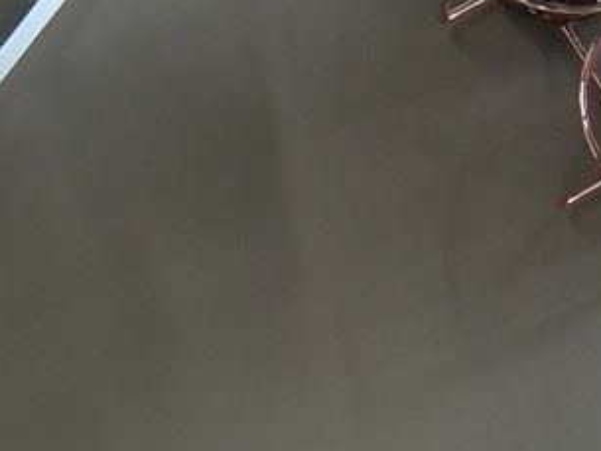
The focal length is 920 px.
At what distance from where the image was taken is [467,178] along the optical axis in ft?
1.219

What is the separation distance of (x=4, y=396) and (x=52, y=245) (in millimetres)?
62

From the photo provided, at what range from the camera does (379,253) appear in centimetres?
36.5

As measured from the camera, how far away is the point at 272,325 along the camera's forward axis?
1.178 ft

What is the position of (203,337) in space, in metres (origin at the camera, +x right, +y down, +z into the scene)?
(-0.038, 0.044, 0.358)

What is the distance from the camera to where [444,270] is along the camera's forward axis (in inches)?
14.30

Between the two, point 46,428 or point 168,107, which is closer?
point 46,428

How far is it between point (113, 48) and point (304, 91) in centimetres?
8.0

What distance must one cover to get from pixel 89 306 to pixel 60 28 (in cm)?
11.6

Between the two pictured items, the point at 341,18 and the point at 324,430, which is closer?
the point at 324,430

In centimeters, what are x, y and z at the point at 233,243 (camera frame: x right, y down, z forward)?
(-2.7, 0.7, 36.6)

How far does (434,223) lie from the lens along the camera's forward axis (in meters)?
0.368

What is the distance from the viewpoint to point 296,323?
359mm

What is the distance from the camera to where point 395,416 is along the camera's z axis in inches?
13.80

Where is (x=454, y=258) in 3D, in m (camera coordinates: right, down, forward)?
(0.061, 0.013, 0.364)

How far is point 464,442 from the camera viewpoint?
1.142 ft

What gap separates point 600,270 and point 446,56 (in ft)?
0.351

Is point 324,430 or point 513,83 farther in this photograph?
point 513,83

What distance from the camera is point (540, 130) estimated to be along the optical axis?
14.79 inches

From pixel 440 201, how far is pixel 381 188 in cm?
2.4
